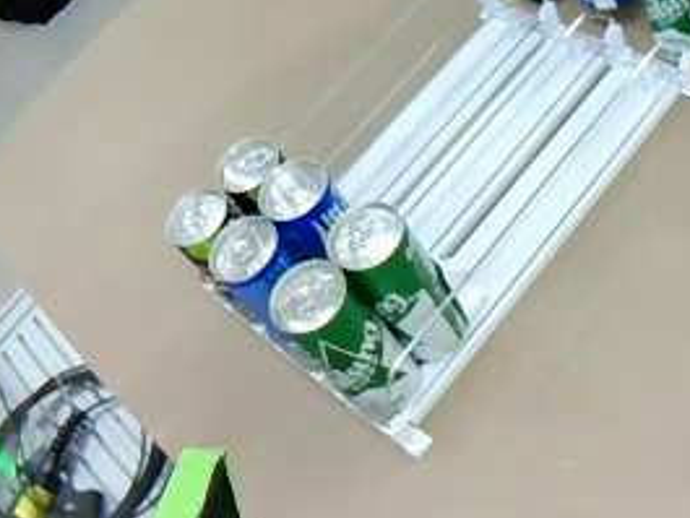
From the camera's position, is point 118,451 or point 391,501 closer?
point 391,501

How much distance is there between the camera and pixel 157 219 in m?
0.905

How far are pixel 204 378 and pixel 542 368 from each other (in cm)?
28.4

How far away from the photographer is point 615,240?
2.225 feet

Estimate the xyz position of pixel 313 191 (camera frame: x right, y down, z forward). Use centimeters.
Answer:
(-2.1, -4.5, 63.3)

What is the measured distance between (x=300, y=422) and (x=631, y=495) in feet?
0.846

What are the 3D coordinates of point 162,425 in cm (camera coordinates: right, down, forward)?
(-15.3, 13.8, 76.9)

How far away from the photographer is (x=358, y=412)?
0.696 metres

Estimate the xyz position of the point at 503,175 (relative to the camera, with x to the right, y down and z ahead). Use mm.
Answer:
(127, -67, 750)

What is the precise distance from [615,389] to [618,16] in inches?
14.15

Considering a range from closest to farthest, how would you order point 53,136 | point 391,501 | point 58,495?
1. point 391,501
2. point 58,495
3. point 53,136

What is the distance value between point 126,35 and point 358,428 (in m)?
0.648

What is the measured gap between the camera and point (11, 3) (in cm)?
306.9

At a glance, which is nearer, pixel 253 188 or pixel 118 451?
pixel 253 188

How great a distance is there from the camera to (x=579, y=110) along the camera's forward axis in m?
0.752

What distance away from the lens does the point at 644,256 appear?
66.1 cm

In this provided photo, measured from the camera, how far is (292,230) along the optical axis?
2.094ft

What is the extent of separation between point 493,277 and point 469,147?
0.134 m

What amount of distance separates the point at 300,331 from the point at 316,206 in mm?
95

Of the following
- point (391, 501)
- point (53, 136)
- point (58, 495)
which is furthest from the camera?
point (53, 136)

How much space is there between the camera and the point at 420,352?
65.5 cm

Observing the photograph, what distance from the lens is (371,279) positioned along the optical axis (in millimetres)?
587
